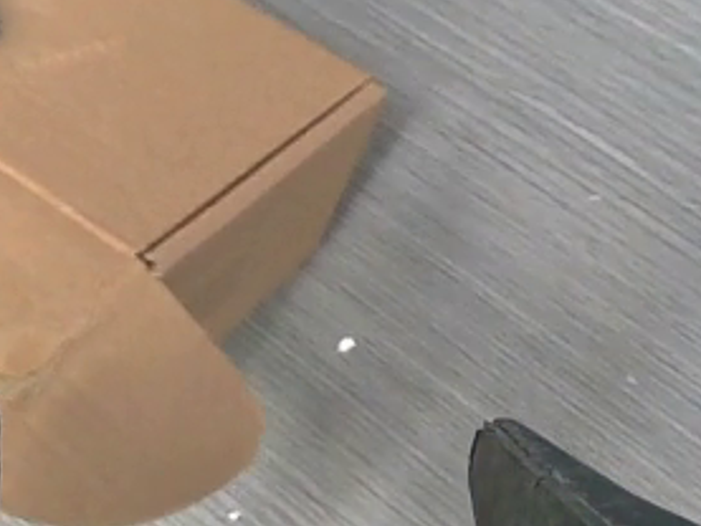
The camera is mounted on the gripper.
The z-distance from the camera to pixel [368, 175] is 30.5 cm.
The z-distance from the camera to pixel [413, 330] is 29.8 cm.
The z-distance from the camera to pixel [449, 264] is 29.9 cm.
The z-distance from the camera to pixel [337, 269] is 30.2 cm.
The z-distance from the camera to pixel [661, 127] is 29.6 cm.
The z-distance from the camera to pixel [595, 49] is 30.1 cm.
